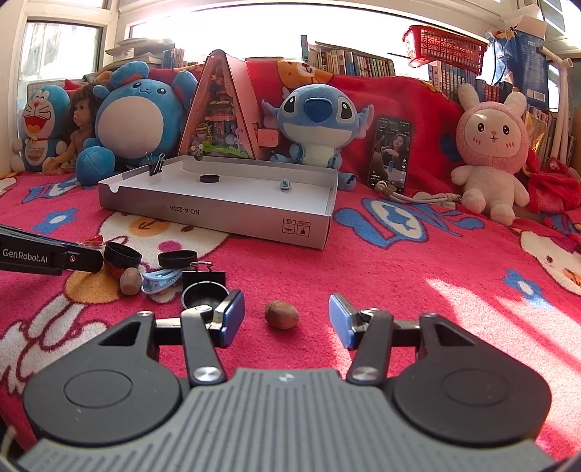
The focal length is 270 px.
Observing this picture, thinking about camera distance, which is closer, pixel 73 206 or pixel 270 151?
pixel 73 206

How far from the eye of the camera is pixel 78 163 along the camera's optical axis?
0.361 meters

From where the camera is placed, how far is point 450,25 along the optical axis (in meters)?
0.511

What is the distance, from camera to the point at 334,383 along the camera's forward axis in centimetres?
5.3

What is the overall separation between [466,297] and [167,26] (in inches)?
42.95

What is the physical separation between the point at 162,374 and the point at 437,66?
0.683 meters

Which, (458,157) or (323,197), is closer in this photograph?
(323,197)

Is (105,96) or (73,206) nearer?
(73,206)

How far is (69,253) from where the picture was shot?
0.463ft

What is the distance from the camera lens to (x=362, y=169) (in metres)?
0.524

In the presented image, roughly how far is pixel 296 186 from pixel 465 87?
46.5 centimetres

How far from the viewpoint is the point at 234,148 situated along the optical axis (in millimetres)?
479

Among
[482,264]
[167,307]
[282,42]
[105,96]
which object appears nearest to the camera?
[167,307]

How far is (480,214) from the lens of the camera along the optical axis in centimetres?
40.7

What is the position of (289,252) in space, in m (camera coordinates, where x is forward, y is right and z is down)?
(0.253, 0.002, 0.020)

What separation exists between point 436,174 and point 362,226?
305 mm

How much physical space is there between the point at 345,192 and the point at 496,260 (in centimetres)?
26.0

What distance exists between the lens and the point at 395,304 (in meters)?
0.191

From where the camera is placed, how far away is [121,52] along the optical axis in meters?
0.529

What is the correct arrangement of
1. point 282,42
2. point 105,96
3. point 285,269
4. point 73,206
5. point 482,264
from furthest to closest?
point 282,42
point 105,96
point 73,206
point 482,264
point 285,269

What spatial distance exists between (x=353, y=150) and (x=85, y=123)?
23.78 inches

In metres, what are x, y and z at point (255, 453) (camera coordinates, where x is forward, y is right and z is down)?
(0.034, -0.005, 0.037)

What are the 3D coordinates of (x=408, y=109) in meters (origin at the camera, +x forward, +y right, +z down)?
(0.487, 0.254, -0.256)
